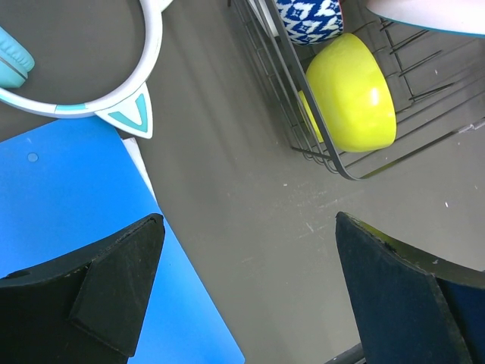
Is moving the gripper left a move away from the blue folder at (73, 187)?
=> No
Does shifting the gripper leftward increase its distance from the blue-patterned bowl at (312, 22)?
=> Yes
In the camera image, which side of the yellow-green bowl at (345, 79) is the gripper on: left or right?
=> left
